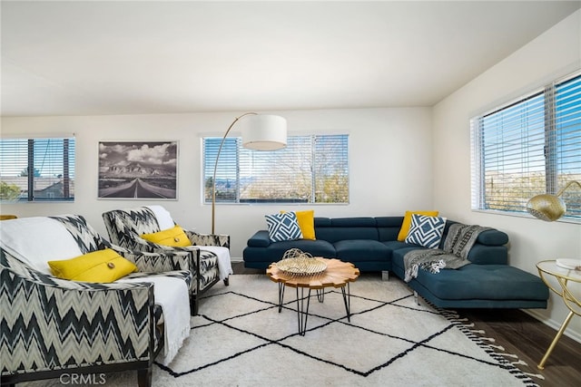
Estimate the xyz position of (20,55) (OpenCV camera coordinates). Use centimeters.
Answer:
(-283, -144, 281)

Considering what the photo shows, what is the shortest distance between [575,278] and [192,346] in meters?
2.47

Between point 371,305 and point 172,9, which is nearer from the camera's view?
point 172,9

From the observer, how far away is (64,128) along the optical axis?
484 centimetres

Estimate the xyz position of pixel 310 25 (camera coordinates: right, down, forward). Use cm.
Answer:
(17, -144, 230)

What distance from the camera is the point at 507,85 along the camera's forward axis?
285 cm

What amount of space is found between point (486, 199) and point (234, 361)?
332 centimetres

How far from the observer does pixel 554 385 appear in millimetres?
1547

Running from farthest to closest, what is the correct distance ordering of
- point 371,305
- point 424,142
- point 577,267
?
point 424,142 → point 371,305 → point 577,267

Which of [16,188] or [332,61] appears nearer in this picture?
[332,61]

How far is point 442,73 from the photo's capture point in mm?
3236

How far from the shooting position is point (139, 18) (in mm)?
2203

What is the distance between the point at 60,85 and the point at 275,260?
12.0 ft

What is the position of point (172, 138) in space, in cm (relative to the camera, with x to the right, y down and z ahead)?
(-207, -98, 474)

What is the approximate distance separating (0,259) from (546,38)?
427 centimetres

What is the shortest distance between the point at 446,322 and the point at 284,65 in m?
2.99

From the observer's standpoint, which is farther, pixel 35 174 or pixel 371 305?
pixel 35 174

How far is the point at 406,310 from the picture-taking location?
2.57m

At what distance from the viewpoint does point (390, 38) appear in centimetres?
248

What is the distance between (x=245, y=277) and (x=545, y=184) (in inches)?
134

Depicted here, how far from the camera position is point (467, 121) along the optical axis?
11.6ft

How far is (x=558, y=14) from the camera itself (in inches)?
85.7

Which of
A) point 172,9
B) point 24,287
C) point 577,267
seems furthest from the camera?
point 172,9
